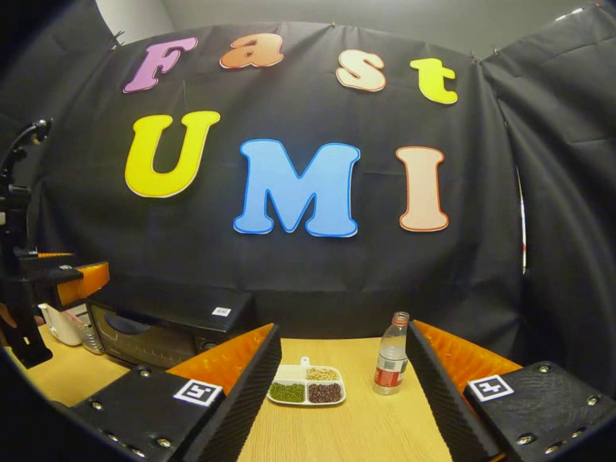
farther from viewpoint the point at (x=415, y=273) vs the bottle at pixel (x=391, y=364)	point at (x=415, y=273)
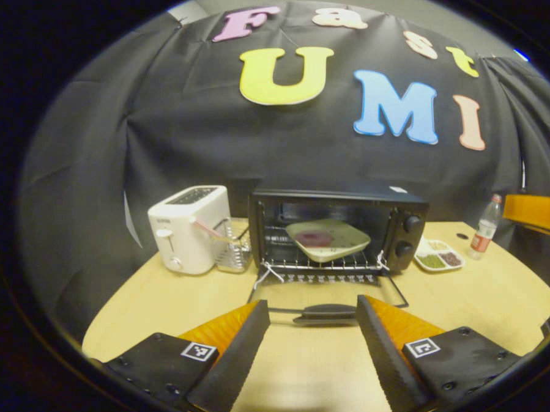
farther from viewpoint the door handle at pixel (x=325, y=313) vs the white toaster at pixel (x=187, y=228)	white toaster
